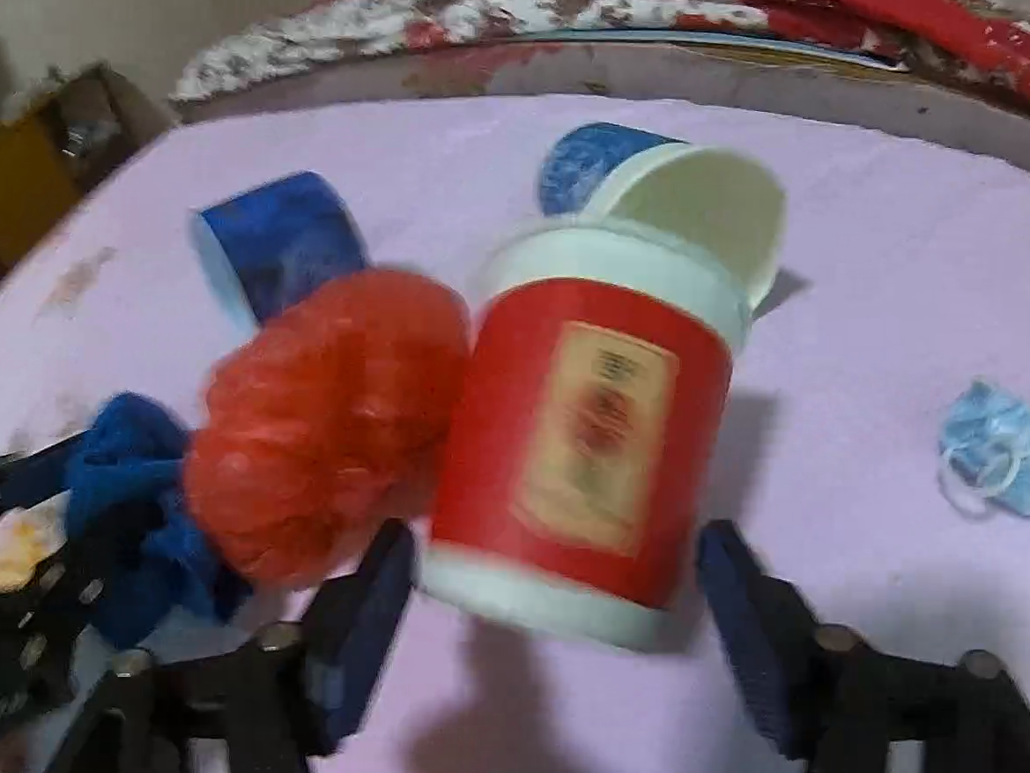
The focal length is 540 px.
Prompt: For the red plastic bag @ [330, 412] to come late in a sideways sweep across the picture, which side should the sweep start on, right or left?
Response: right

Prompt: If the red plastic bag @ [330, 412] were slid sideways to the farther side edge of the photo, which edge would it reach, right or left?
Response: right

